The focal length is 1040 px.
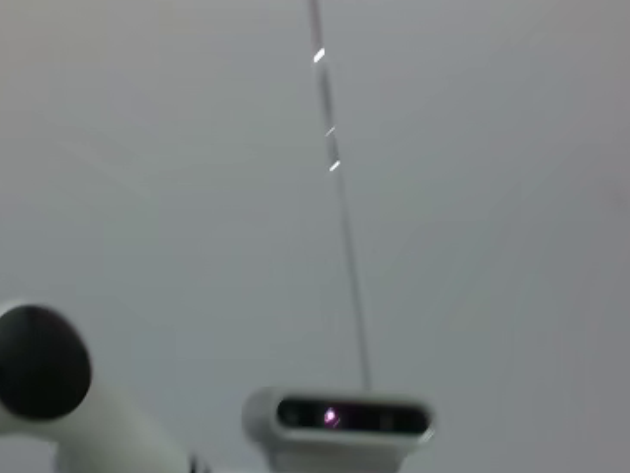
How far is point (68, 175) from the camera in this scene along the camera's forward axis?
0.898m

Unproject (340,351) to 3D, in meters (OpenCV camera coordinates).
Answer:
(0.022, 0.098, 0.885)

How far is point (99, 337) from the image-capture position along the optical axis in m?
0.879

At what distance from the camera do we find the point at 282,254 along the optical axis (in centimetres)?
89.6

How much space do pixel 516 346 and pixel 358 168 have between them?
0.669ft

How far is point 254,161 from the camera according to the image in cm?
90.8

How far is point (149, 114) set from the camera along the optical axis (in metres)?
0.911

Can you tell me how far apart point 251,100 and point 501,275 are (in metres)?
0.263

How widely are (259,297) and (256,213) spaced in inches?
2.89

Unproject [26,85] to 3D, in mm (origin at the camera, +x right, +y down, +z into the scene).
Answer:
(-249, -130, 908)

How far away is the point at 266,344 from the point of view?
0.883m

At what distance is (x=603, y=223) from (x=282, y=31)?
1.060 ft

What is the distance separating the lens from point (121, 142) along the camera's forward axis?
0.905m

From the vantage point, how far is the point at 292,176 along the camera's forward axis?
90.7cm

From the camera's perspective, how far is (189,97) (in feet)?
3.001

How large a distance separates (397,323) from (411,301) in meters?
0.023

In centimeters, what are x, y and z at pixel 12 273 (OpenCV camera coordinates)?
(-25.6, 3.1, 88.1)

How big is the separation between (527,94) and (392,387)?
0.924ft
